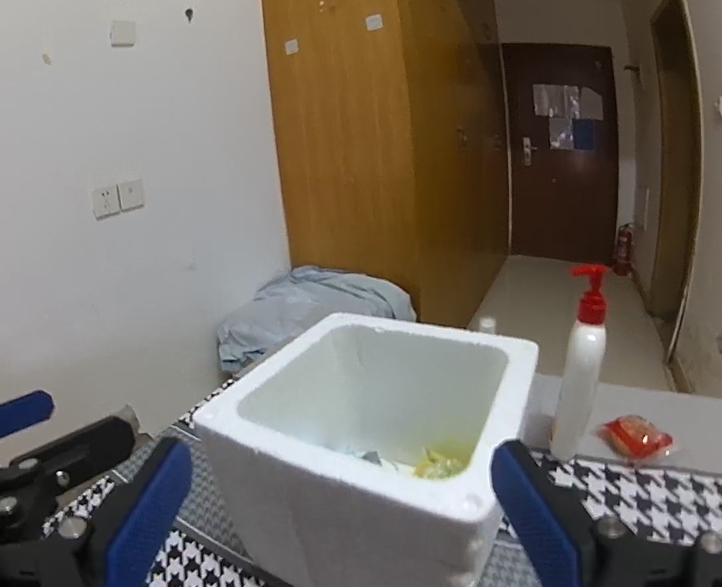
[request] What is the distance between the point at x=426, y=259 and the yellow packet at pixel x=440, y=460, measured point to point, in cm? Answer in a sentence.
[reply] My estimate is 130.7 cm.
[request] Tell me by how much the red snack packet at pixel x=636, y=437 is farther from the camera than the white foam box at pixel x=373, y=477. Use cm. Tell me briefly.
[reply] Close to 17.1 cm.
[request] the point at x=426, y=259 vs the yellow packet at pixel x=440, y=460, which is further away
Answer in a sentence.
[reply] The point at x=426, y=259 is the more distant one.
[request] What is the depth separation between the point at x=178, y=412 and the point at x=680, y=308, the farther of the two, in cm? Answer in a sentence.
[reply] My estimate is 34.3 cm.
[request] The point at x=438, y=14 is further than the point at x=117, y=373 by how much, in cm? Tell me briefly.
[reply] About 49.5 cm further away.
